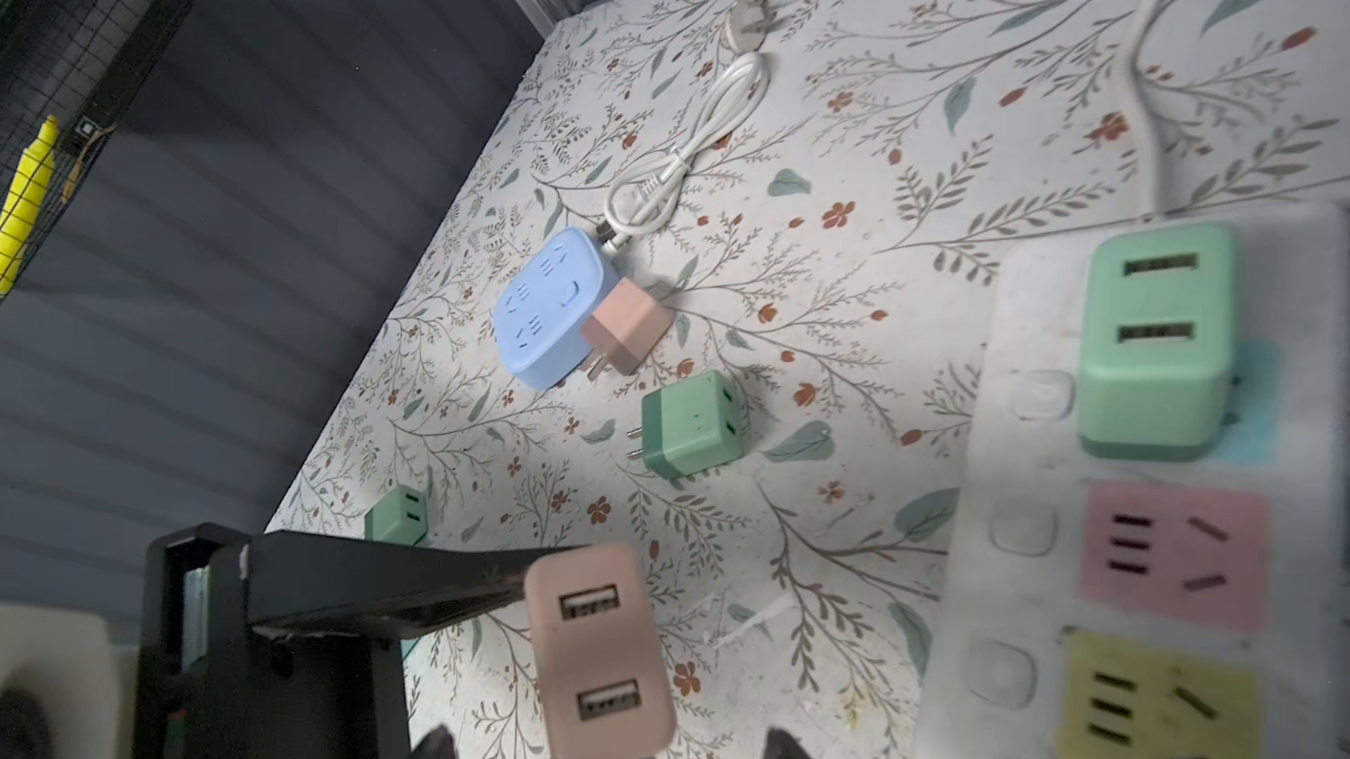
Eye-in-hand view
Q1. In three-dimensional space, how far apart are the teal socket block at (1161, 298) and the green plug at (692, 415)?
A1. 17 cm.

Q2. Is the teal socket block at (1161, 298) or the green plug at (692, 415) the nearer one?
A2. The teal socket block.

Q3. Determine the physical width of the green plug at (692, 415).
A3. 5 cm.

